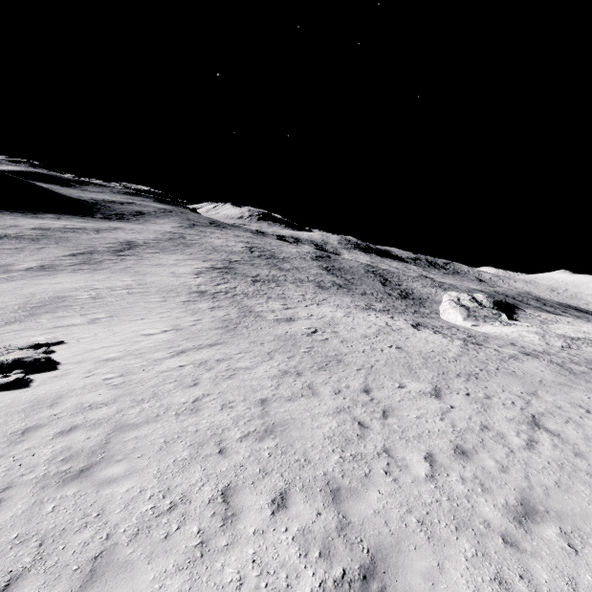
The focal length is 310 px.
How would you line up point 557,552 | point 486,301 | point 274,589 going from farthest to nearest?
point 486,301, point 557,552, point 274,589

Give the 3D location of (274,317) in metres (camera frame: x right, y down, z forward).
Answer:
(-1.84, 1.79, 25.77)

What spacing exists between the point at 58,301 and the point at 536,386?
34.2 metres

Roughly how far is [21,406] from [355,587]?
33.8ft

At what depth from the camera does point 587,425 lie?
10.7 metres

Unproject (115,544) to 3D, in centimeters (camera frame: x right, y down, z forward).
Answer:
(-290, 400, 496)

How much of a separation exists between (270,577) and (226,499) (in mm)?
1704

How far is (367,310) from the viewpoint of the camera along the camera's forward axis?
38.7 metres

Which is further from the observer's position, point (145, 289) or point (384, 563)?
point (145, 289)

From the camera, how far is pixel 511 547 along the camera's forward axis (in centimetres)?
538

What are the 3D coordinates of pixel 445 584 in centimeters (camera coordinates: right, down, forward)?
(225, 435, 463)

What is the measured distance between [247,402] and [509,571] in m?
7.12

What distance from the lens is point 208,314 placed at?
81.0 feet

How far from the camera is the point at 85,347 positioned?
50.1 ft

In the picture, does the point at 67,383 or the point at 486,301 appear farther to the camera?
the point at 486,301

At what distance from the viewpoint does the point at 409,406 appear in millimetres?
10652

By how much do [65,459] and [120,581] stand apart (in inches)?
142

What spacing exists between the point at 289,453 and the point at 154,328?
14.9 m

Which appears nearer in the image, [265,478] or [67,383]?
[265,478]

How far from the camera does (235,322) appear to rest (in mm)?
22306

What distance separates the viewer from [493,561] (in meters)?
5.08

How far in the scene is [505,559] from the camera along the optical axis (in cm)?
515

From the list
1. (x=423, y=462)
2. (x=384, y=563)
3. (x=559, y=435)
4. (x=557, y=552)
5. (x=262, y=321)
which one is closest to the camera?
(x=384, y=563)
